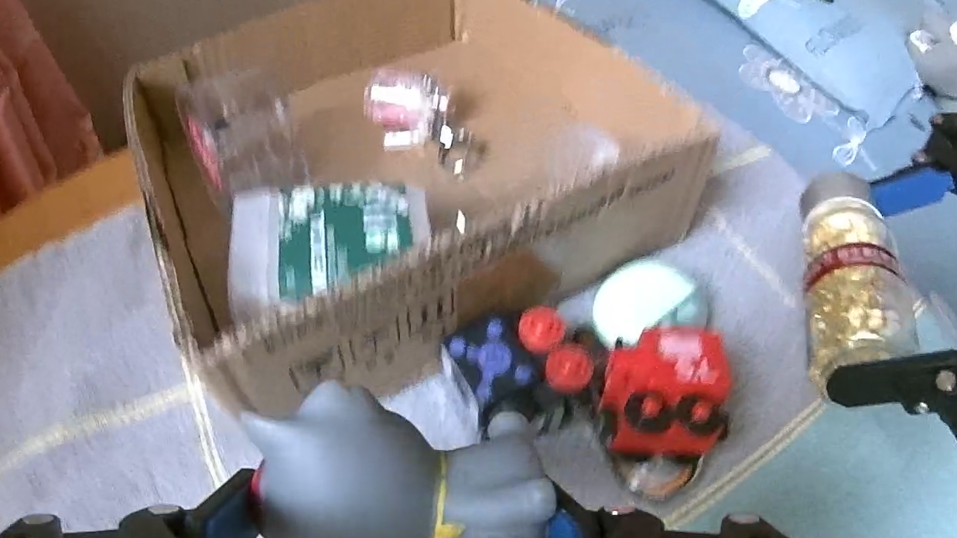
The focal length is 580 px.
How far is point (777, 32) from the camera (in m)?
0.565
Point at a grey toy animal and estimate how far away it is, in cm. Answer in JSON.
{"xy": [363, 503], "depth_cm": 12.0}
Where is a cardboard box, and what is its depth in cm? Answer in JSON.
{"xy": [522, 74], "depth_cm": 35.9}
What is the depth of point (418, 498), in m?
0.121
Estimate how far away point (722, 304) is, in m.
0.266
